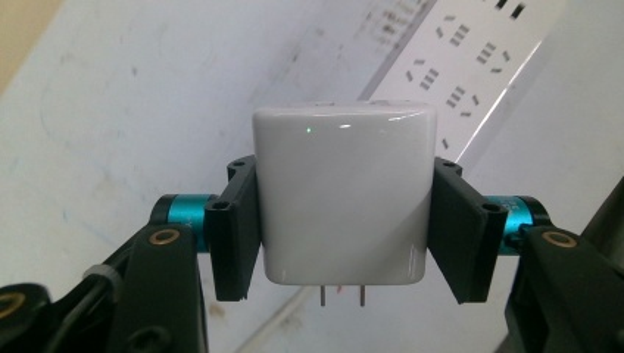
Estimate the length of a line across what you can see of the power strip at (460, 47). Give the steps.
True size ≈ 8.4 cm
Edges: (423, 21), (510, 83)
Size in pixels = √((510 − 423)² + (83 − 21)²) = 107 px
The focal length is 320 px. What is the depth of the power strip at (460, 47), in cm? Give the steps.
Distance = focal length × true size / size in pixels = 320 × 8.4 / 107 = 25.1 cm
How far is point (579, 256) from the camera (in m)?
0.065
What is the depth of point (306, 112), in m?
0.086
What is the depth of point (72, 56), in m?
0.293
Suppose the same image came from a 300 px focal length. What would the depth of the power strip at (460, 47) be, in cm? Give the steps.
Distance = focal length × true size / size in pixels = 300 × 8.4 / 107 = 23.6 cm
